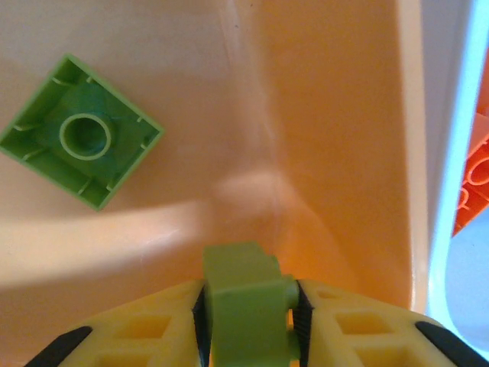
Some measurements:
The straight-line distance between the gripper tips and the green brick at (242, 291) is 2.2 cm.
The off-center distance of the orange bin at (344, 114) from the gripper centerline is 2.6 cm right.
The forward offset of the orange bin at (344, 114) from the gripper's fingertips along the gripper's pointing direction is 1.6 cm.
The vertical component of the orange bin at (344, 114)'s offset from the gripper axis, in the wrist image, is 5.3 cm up.
